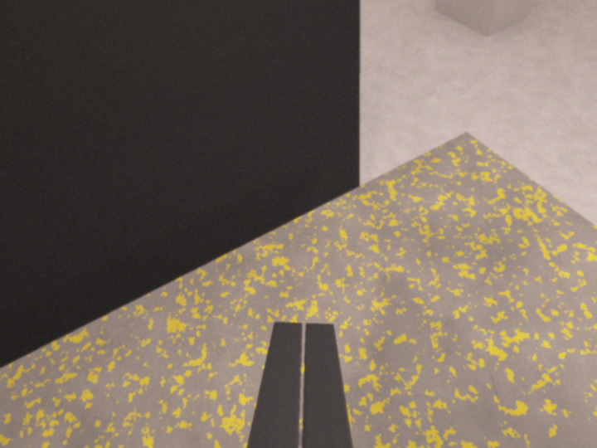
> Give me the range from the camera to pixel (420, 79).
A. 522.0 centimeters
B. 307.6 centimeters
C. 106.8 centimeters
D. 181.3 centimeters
D
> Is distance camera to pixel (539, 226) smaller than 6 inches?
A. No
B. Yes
A
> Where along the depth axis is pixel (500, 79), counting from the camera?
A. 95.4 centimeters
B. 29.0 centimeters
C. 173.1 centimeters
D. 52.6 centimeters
C
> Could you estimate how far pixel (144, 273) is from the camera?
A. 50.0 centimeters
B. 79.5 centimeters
B
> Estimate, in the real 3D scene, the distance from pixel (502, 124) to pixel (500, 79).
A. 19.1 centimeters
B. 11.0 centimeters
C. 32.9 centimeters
C
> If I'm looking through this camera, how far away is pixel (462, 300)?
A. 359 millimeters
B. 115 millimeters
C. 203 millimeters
A
